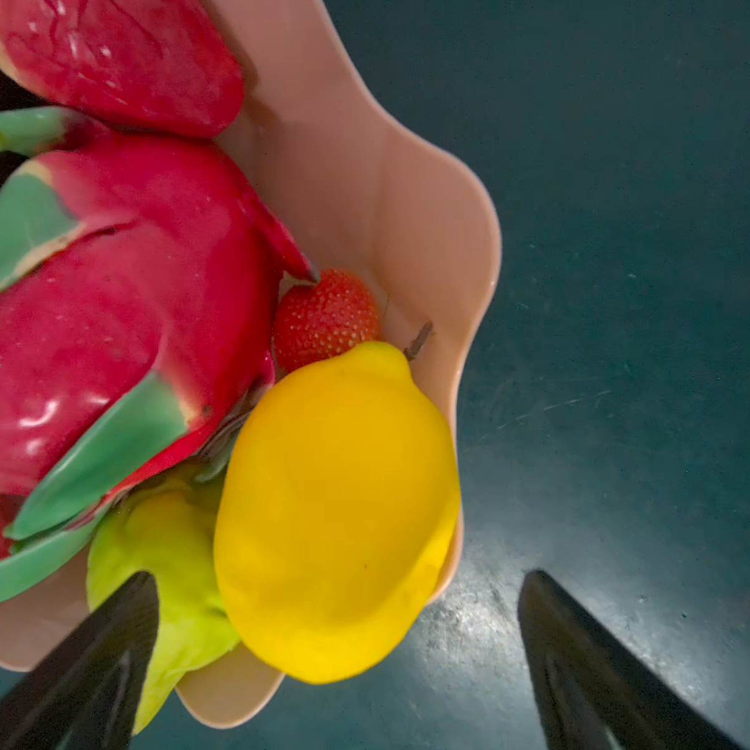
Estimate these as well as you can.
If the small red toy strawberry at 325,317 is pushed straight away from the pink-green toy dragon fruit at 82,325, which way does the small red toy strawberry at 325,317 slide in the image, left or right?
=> right
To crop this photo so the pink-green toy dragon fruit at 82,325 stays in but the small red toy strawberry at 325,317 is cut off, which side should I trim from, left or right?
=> right
